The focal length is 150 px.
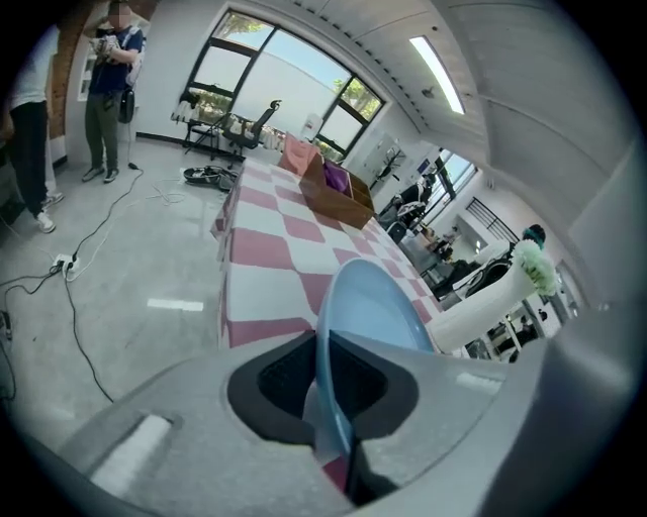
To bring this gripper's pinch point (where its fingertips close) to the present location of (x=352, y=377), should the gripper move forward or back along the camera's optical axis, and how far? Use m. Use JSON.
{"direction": "back", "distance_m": 0.039}

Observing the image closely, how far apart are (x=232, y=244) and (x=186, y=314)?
0.814 meters

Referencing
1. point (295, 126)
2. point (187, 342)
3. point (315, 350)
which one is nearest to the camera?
point (315, 350)

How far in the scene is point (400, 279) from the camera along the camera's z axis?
379 mm

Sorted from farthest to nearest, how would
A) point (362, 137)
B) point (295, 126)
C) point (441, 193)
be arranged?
point (441, 193), point (362, 137), point (295, 126)

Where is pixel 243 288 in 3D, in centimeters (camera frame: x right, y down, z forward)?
(-7.7, 3.3, 14.2)

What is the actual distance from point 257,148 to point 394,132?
293.7cm

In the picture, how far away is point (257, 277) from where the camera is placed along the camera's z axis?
161 mm

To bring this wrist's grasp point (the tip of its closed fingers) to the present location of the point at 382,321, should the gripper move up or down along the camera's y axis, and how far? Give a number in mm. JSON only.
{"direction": "down", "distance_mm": 31}

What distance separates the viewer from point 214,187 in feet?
4.777

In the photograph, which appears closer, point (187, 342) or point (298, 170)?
point (187, 342)

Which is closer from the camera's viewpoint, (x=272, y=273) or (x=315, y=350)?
(x=315, y=350)

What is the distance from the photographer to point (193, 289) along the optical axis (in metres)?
0.730

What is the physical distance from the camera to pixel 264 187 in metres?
0.322

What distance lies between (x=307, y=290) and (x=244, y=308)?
0.264 feet

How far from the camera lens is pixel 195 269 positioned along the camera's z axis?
813 millimetres

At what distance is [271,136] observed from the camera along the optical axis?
2.253 meters

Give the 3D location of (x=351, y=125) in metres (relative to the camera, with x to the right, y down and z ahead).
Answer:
(0.675, -2.788, 2.654)

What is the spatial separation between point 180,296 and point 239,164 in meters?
2.351

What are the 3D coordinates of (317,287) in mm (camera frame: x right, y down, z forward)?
(-2, 42, 201)

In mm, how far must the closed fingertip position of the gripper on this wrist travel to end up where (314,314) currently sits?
61

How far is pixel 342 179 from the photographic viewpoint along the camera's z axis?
1.131ft

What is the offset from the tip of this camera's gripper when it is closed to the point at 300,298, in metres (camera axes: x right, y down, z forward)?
(-0.030, -0.004, 0.063)

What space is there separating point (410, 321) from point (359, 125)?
392.7 centimetres

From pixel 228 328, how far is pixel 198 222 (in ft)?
4.437

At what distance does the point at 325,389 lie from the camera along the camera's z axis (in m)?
0.084

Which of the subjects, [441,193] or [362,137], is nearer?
[362,137]
